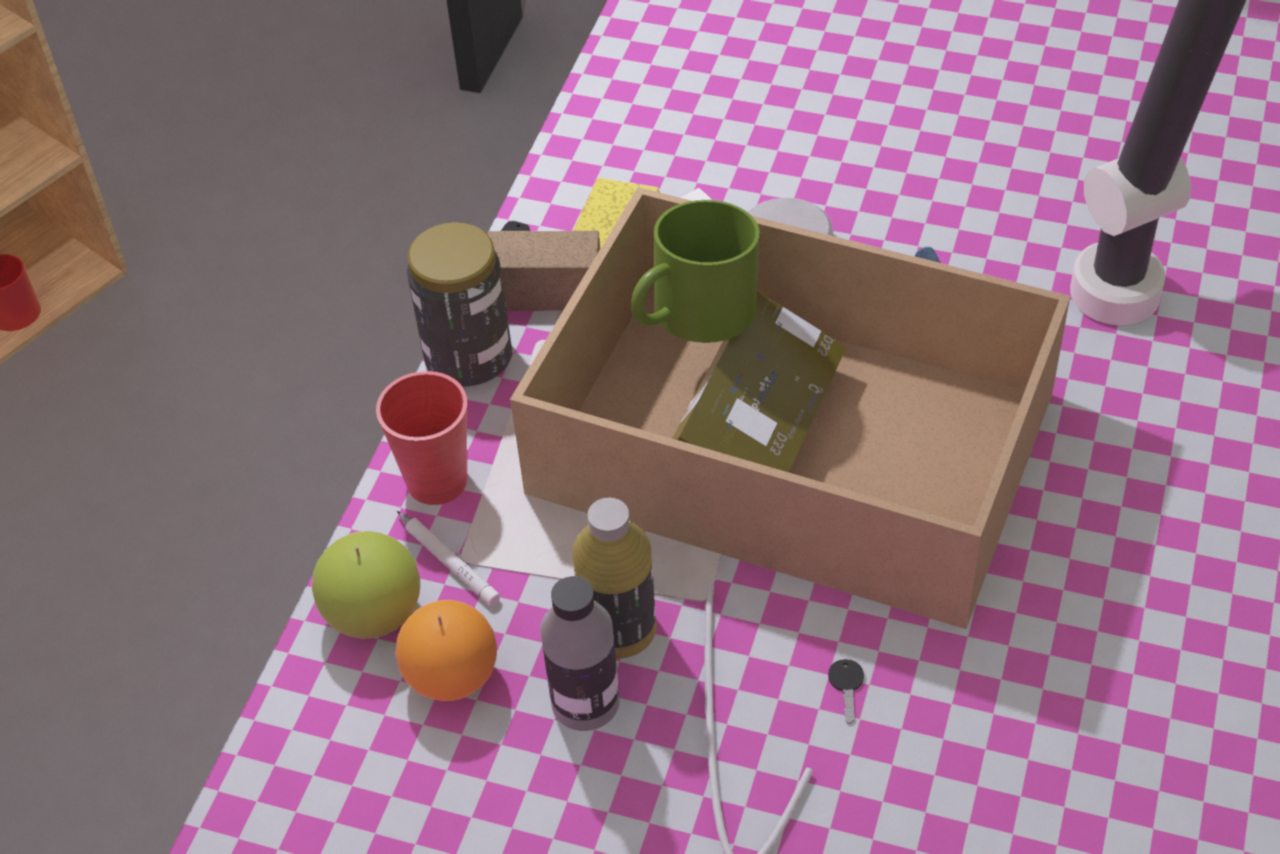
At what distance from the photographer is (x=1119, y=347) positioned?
1.657 meters

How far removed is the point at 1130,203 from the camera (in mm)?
1564

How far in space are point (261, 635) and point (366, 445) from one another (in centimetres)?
35.1

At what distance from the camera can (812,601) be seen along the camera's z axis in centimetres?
149.8

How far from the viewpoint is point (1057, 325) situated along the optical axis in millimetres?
1512

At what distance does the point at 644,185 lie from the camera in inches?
69.87

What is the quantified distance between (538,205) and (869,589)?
21.40 inches

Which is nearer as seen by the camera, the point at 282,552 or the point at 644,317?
the point at 644,317

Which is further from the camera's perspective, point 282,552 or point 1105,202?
point 282,552

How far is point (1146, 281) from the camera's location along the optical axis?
65.29 inches

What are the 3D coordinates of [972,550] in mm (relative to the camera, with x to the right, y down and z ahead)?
(245, 91, 1396)

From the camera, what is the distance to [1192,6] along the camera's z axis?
139.6cm

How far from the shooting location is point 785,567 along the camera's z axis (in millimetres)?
1507

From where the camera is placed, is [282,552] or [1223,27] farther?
[282,552]

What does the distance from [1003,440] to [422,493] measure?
1.598 ft

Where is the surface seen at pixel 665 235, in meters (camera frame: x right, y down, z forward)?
(0.021, -0.159, 1.570)

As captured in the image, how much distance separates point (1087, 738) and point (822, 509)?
0.259 metres

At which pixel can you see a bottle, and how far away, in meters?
(579,657), 1.355 meters
